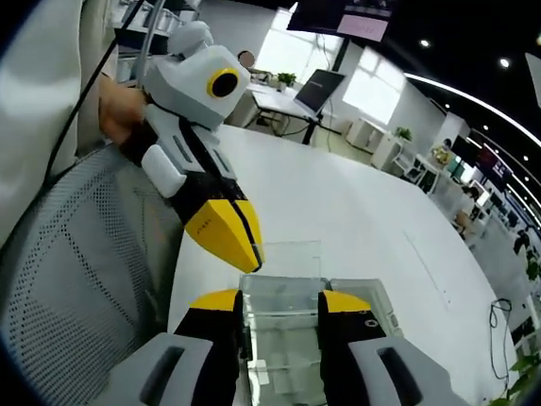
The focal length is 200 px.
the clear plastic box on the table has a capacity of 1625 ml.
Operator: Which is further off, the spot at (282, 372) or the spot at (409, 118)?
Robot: The spot at (409, 118).
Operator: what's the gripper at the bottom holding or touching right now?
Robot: looks like a clear plastic box
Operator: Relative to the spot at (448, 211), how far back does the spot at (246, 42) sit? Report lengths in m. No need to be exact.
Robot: 1.9 m.
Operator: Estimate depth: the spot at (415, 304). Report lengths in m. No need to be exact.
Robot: 0.3 m.
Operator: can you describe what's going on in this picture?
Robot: a gripper with yellow-tipped fingers is at a clear plastic box on a white table, and another yellow and black gripper reaches in from the left. a person's arm is partly visible behind that one. the background is an office-like room with desks, a monitor, plants and bright windows.
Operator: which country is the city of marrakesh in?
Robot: morocco
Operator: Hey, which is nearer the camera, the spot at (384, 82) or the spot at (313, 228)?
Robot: The spot at (313, 228).
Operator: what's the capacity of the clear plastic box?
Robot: the clear plastic box has a capacity of 1625 ml.
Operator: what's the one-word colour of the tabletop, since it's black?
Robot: white
